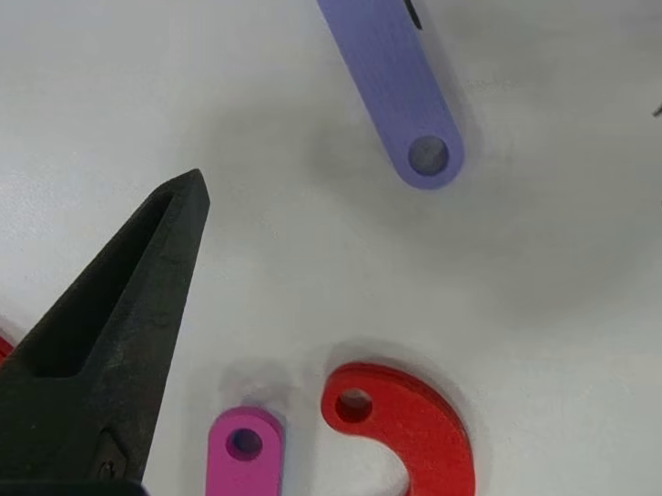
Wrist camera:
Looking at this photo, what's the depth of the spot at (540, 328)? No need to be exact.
approximately 16cm
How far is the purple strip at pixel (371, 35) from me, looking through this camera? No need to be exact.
approximately 14cm
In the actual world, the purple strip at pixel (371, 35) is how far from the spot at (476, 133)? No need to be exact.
approximately 4cm
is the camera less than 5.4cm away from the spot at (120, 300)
no
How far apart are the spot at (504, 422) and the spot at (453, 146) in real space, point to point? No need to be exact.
approximately 8cm
